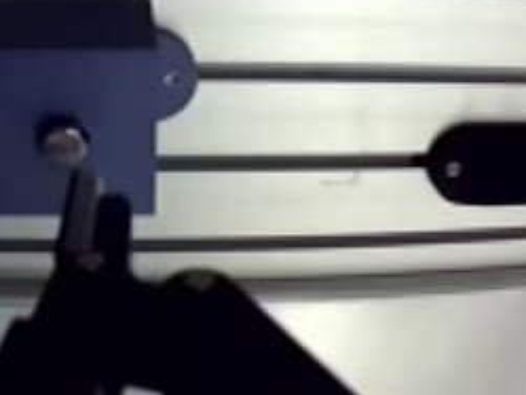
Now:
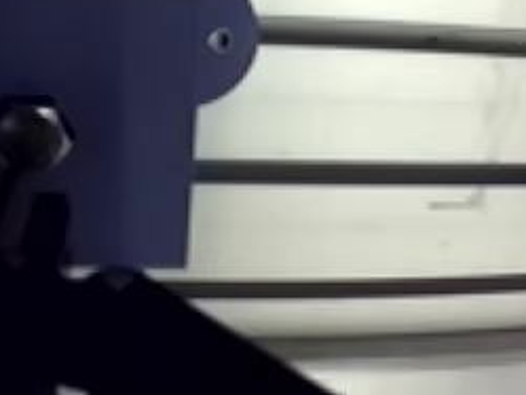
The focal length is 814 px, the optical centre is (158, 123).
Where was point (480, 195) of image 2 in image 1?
[357, 176]
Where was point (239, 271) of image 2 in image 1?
[191, 230]
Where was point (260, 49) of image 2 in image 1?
[199, 83]
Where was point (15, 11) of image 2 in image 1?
[55, 72]
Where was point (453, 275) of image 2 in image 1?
[343, 233]
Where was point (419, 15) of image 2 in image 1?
[303, 58]
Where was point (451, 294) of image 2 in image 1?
[344, 247]
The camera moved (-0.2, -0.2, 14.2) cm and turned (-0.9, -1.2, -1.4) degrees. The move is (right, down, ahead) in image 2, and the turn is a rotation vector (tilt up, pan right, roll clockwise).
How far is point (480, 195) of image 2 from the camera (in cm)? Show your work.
Match in image 1: (357, 176)
Lens distortion: too large to triangulate
Depth by eye ≈ 27.4 cm
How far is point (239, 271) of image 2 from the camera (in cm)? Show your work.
Match in image 1: (191, 230)
Lens distortion: small
Corrected for the turn = (191, 230) rotated by (0.9, 1.2, 1.4) degrees = (206, 218)
Parallax in y = 218 − 271 = -53 px
Pixels from centre = 218 − 123 = 95 px
Depth = (focal length × move down − pixels from centre × move ahead) ÷ parallax = (814 × (-0.2) − 95 × 14.2) ÷ (-53) = (-162.8 − 1349) ÷ (-53) = -1511.8 ÷ (-53) = 28.5 cm
